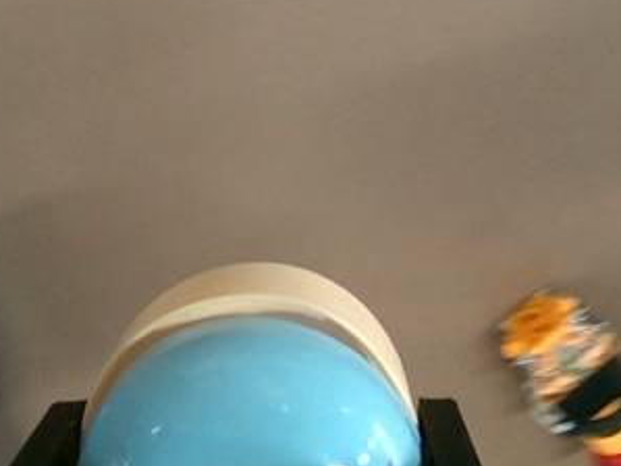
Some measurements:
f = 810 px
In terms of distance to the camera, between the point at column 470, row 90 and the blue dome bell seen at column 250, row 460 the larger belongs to the point at column 470, row 90.
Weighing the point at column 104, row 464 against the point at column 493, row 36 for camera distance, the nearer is the point at column 104, row 464.
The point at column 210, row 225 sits 29.4 centimeters from the camera.
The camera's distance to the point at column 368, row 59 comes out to 28.1 centimeters.
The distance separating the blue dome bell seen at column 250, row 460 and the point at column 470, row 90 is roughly 20.4 centimeters.
